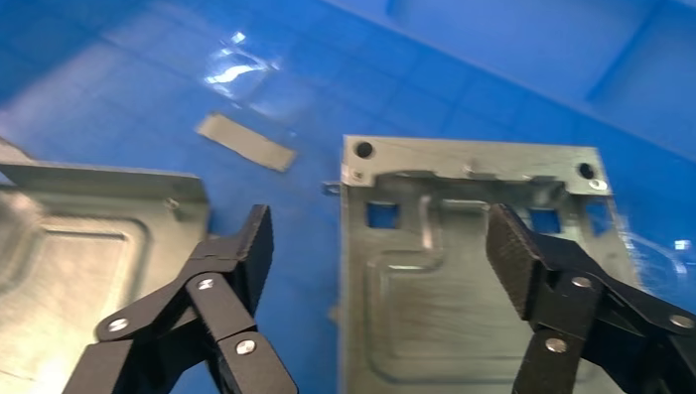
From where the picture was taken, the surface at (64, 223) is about 16.9 centimetres away.
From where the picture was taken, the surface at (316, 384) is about 14.9 centimetres away.
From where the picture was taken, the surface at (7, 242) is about 16.4 centimetres away.
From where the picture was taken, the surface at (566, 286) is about 10.4 centimetres away.
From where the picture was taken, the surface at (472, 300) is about 16.1 centimetres away.
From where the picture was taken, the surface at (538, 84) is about 22.2 centimetres away.
